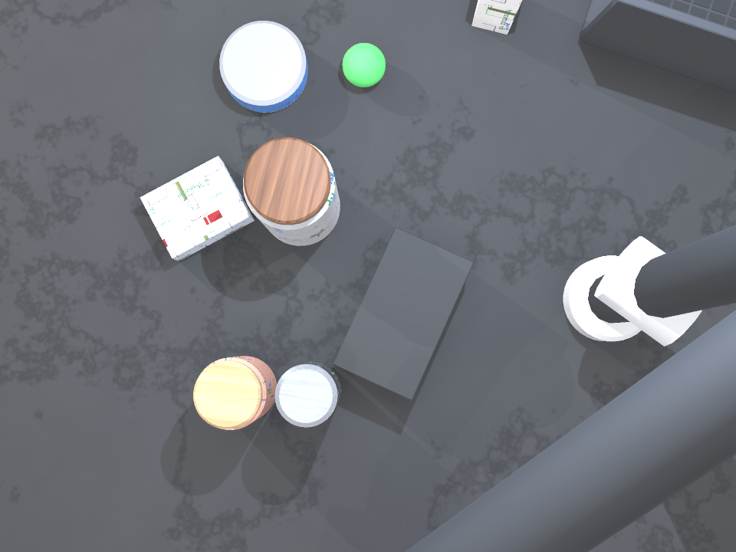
Am I right that the point at [694, 333] is closer to the camera than the can seen at [308, 393], or not? Write 1 for yes and 0 for no.
0
The point at [221, 11] closer than the jar seen at [234, 392]? Write 1 for yes and 0 for no.
0
What's the straight distance from the jar seen at [234, 392] over to the can seen at [308, 393]? A rough figure will do.
7cm
What's the z-distance of the point at [616, 388] from the camera? A rough figure will do.
89cm
I'd like the distance from the camera to the point at [636, 50]. A rough figure will do.
87cm
What's the distance from my viewpoint to the box seen at [403, 313]? A rough figure will do.
83cm
How far is the point at [24, 164] from me, looking through this camera? A rough figure will do.
91cm
In this picture, how far from the camera is the point at [415, 360]? A rough figure will do.
83cm
